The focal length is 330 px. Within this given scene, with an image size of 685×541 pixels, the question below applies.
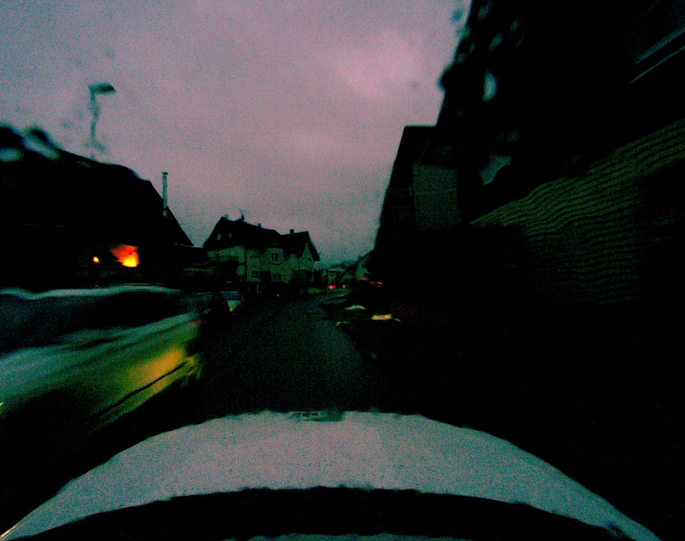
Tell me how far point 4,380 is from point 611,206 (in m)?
8.82

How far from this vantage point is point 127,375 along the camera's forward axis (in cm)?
313

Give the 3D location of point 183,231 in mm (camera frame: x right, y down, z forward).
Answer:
(-9604, -2305, 19301)

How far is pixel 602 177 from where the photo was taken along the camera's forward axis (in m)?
6.80

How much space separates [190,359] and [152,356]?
104 centimetres

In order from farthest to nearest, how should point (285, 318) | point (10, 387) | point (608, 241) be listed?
point (285, 318)
point (608, 241)
point (10, 387)

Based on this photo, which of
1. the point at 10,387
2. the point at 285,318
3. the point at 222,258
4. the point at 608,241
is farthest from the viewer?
the point at 222,258

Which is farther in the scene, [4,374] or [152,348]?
[152,348]

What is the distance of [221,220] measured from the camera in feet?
157

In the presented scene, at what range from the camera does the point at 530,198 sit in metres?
8.75

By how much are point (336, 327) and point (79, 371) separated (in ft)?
34.6

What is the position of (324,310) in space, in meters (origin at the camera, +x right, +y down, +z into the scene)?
(-1.28, 2.54, 21.43)

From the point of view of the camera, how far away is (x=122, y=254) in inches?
761

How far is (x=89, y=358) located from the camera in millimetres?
2738

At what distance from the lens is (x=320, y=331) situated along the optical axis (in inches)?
459

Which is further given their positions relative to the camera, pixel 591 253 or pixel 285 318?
pixel 285 318

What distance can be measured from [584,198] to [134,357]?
27.4ft

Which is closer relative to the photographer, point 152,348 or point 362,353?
point 152,348

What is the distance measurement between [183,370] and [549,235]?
8173 mm

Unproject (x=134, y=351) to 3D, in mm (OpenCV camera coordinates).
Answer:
(-2214, 844, 3318)

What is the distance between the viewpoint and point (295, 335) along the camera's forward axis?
419 inches

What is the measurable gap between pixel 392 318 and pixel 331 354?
6456 millimetres

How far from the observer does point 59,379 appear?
240 cm
